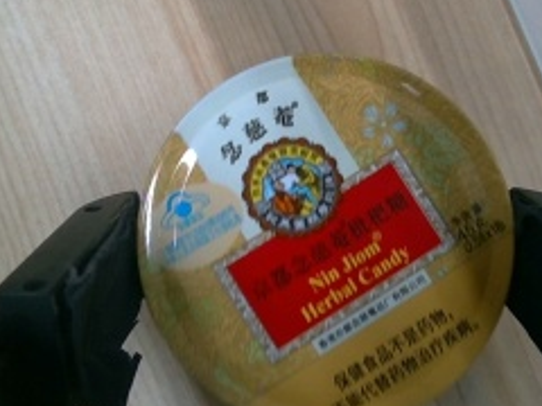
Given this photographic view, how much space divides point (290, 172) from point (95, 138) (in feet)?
0.191

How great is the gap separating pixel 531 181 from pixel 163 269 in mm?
88

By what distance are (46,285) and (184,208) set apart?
0.89 inches

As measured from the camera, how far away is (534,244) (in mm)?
80

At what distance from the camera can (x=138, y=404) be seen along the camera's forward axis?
113 millimetres

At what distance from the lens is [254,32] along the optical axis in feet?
0.375

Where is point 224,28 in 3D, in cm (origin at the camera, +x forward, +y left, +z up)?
(11.4, 1.1, 4.1)

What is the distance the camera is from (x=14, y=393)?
0.212ft

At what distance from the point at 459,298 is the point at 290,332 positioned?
2.7 cm

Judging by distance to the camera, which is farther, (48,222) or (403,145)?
(48,222)

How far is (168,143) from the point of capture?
0.079 metres

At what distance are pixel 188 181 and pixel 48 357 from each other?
1.22 inches

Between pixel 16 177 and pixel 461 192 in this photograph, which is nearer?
pixel 461 192

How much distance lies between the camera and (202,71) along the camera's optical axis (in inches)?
4.49

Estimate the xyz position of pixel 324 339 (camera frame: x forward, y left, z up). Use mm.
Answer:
(78, -8, -21)

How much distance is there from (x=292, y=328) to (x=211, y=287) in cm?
1.4

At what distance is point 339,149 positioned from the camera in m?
0.076

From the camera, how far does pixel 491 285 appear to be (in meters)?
0.078

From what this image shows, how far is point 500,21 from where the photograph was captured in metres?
0.115

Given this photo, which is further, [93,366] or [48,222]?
[48,222]

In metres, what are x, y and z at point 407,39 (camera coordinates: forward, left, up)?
(0.115, -0.032, 0.039)
